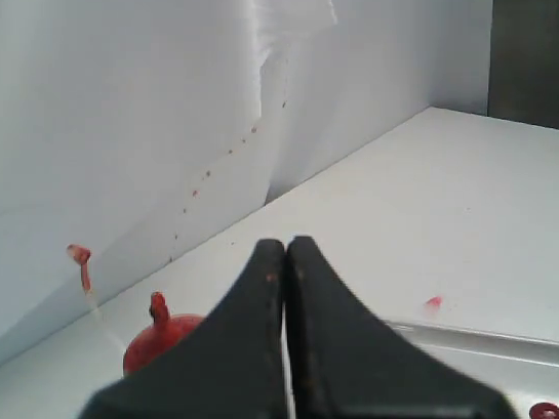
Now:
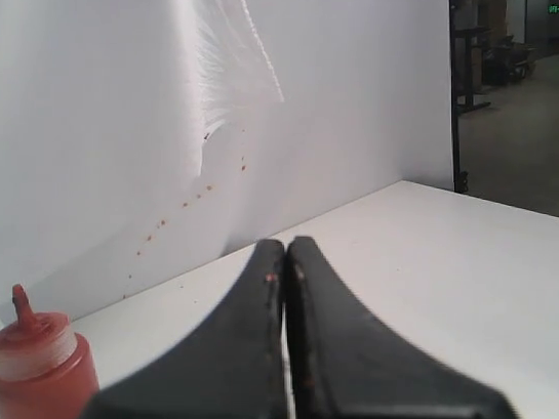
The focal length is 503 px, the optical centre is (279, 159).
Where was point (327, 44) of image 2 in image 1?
out of view
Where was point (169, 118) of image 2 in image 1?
[216, 49]
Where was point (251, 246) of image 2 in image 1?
[294, 191]
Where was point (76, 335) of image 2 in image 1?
hidden
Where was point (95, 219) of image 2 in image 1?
[140, 174]
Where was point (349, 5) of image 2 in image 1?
out of view
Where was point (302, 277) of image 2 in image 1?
on the gripper
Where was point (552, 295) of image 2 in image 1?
out of view
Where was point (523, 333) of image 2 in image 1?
out of view
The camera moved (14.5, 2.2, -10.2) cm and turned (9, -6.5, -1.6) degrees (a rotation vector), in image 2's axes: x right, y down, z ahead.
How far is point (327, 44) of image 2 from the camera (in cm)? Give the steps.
Same point in image 1: out of view, so can't triangulate
Depth by eye ≈ 85.2 cm
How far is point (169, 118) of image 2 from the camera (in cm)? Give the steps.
Same point in image 1: (216, 49)
Lens distortion: small
Without the rotation = (216, 49) rotated by (-9, 6.5, 1.6) degrees = (276, 129)
Parallax in x = 276 - 169 = 107 px
Pixels from centre = 276 - 279 = -3 px
Depth = (focal length * move right - pixels from centre * move ahead) / parallax = (503 * 14.5 - (-3) * (-10.2)) / 107 = (7293.5 - 30.6) / 107 = 7262.9 / 107 = 67.9 cm
